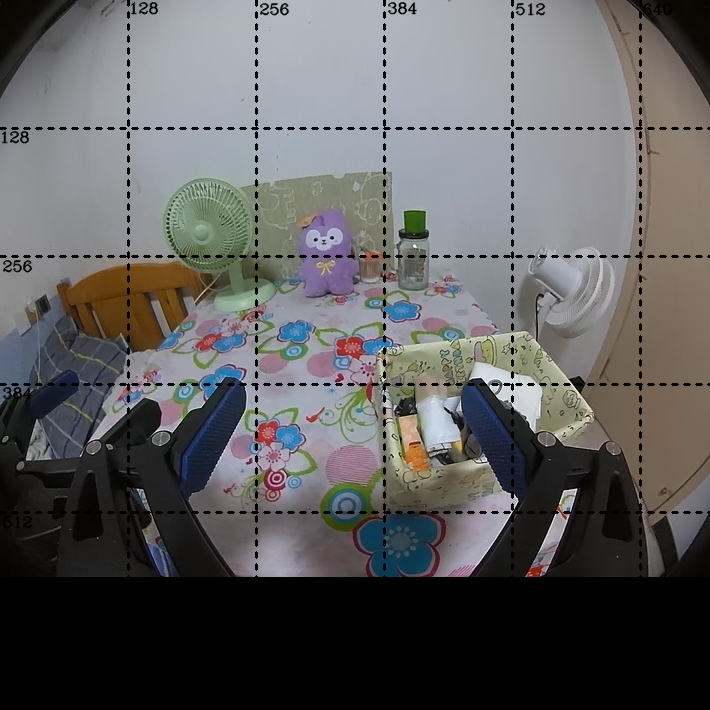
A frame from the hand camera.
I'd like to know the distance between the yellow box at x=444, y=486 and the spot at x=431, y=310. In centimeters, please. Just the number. 42.4
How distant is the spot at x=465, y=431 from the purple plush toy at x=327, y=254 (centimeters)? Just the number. 50.4
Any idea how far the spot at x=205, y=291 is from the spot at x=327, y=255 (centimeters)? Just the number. 41.5
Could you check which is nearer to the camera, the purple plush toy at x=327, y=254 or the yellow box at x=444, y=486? yellow box
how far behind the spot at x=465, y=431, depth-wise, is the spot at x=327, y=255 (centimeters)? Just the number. 41.2
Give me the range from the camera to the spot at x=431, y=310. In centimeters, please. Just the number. 55.8
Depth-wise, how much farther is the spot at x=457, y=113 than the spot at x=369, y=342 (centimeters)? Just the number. 10.1
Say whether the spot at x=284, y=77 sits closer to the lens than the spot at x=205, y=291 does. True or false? true
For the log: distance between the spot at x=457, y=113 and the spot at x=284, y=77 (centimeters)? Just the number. 48.0
